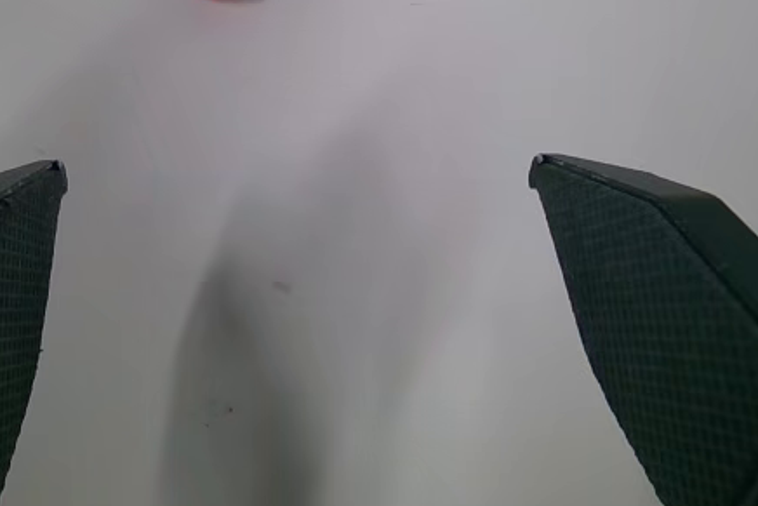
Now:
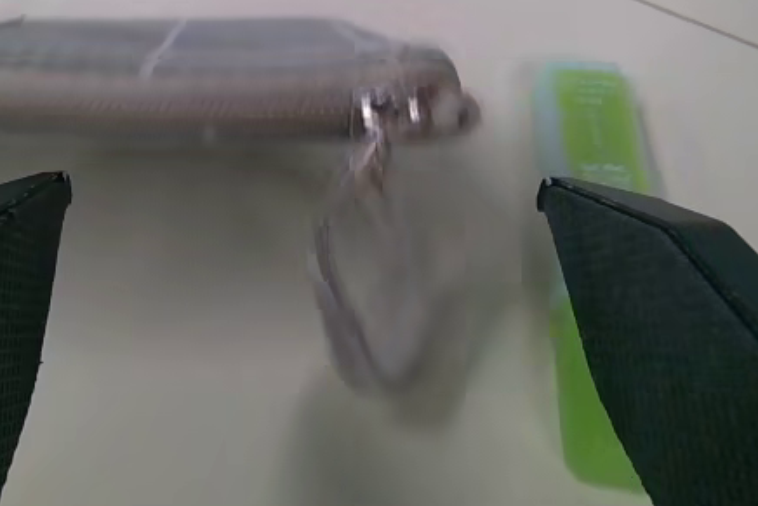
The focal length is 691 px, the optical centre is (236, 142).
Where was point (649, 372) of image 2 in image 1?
on the gripper
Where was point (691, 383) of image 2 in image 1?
on the gripper
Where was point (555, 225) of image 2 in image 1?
on the gripper
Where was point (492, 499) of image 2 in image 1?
out of view
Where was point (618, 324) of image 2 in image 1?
on the gripper
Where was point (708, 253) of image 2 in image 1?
on the gripper
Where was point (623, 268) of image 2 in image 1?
on the gripper
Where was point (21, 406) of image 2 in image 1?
on the gripper
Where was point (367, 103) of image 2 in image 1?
out of view
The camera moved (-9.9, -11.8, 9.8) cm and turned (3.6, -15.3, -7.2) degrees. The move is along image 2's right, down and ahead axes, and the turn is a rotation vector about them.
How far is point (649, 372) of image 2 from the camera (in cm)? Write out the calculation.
Same point in image 1: it moves with the camera, so can't triangulate
Depth by eye ~ 7.4 cm
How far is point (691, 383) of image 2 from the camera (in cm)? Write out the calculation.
Same point in image 1: it moves with the camera, so can't triangulate
Depth by eye ~ 6.7 cm
